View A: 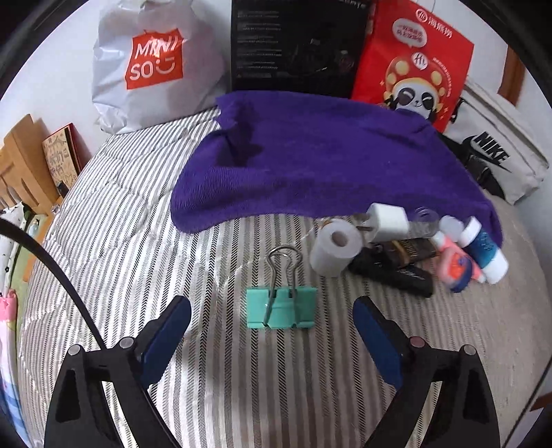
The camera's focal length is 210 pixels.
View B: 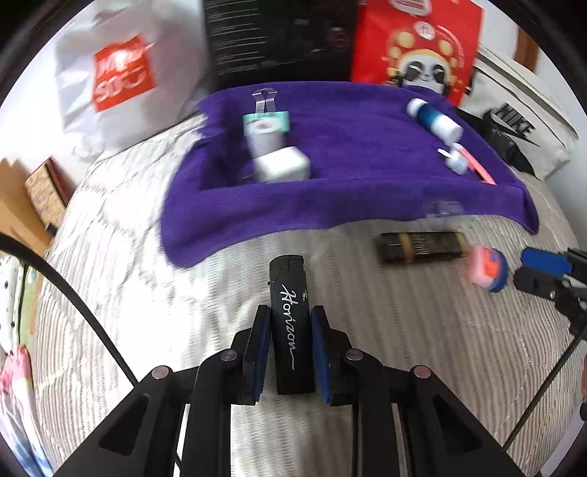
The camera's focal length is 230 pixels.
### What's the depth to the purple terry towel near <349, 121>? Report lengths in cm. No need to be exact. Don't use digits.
twenty-three centimetres

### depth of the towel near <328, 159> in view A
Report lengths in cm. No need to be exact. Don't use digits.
twenty-two centimetres

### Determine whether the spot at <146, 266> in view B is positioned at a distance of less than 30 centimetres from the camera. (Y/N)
Y

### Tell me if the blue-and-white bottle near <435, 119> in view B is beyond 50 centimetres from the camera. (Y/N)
N

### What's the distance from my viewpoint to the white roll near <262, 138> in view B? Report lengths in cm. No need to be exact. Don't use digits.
seventeen centimetres

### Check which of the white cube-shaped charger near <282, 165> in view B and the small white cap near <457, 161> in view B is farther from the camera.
the small white cap

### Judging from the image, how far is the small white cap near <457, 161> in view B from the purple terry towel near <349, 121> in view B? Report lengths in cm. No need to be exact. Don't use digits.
fourteen centimetres

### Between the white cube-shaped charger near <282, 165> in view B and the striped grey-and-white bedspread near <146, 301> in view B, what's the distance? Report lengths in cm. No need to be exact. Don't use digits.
fourteen centimetres

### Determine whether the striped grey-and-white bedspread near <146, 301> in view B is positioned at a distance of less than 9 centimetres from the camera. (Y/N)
N

